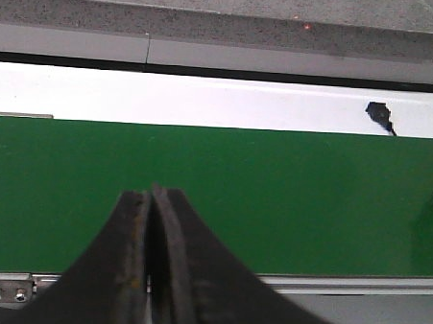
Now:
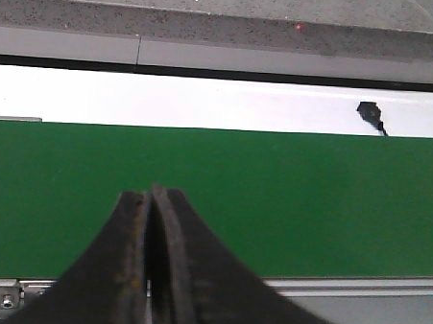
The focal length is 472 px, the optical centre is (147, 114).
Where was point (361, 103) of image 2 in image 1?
[370, 103]
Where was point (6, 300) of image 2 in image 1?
[19, 294]
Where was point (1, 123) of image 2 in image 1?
[13, 119]
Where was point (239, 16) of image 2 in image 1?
[249, 16]
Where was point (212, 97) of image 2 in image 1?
[221, 96]
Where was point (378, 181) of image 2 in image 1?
[388, 181]
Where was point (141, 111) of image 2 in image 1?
[150, 110]
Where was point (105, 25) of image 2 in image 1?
[115, 24]
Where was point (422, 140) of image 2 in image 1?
[432, 141]
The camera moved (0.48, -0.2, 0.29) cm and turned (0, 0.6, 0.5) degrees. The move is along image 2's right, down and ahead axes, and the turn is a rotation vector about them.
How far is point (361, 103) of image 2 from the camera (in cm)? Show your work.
Match in image 1: (370, 103)
Lens distortion: small
With the camera's turn undone = (370, 103) rotated by (0, -0.6, -0.5) degrees = (364, 101)
Disparity in x = 364 - 361 = 3 px, too small to triangulate
Estimated depth ≈ 61.6 cm
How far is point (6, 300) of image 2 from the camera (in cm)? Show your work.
Match in image 1: (19, 294)
Lens distortion: small
With the camera's turn undone = (19, 294) rotated by (0, -0.6, -0.5) degrees = (15, 296)
Disparity in x = 15 - 6 = 9 px, too small to triangulate
Estimated depth ≈ 29.3 cm
